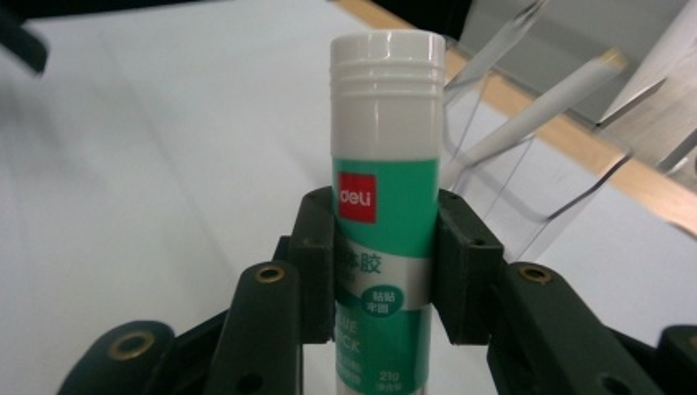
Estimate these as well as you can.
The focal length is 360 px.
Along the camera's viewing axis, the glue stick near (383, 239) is 8.2 centimeters out.
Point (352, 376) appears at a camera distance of 9.0 centimeters.
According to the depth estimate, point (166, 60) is 36.3 centimeters from the camera.
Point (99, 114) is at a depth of 29.6 centimeters.
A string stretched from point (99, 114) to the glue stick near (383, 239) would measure 31.3 centimeters.
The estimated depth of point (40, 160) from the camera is 25.4 centimeters.
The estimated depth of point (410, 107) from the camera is 7.8 centimeters.
